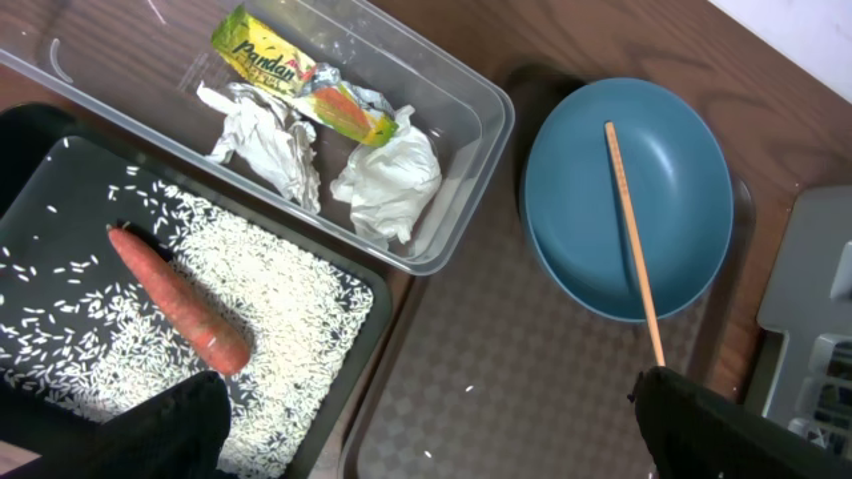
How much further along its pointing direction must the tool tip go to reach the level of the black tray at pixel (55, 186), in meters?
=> 0.207
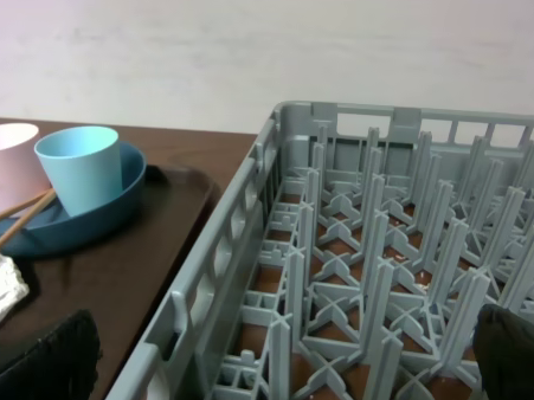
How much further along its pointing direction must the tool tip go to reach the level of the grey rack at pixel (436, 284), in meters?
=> 0.171
